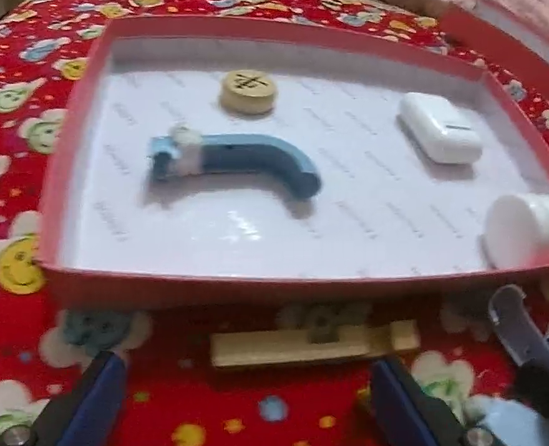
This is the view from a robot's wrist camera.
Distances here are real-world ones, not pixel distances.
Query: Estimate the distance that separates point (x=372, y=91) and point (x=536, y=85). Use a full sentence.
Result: The actual distance between point (x=372, y=91) and point (x=536, y=85) is close to 33.7 centimeters.
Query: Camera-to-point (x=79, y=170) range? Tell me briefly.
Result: The z-distance from the camera to point (x=79, y=170) is 14.7 centimeters.
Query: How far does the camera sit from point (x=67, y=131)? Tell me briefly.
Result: Point (x=67, y=131) is at a depth of 13.2 centimeters.
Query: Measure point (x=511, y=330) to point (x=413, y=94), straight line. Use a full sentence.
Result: The direct distance between point (x=511, y=330) and point (x=413, y=94) works out to 14.9 centimeters.
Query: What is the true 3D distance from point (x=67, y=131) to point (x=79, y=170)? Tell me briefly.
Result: The straight-line distance between point (x=67, y=131) and point (x=79, y=170) is 2.1 centimeters.
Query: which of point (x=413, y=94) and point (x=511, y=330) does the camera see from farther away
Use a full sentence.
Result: Depth comparison of point (x=413, y=94) and point (x=511, y=330): the farther is point (x=413, y=94).
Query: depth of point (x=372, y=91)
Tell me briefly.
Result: The z-distance from the camera to point (x=372, y=91) is 24.5 centimeters.
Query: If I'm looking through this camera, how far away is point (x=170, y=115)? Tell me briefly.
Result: The z-distance from the camera to point (x=170, y=115) is 19.0 centimeters.
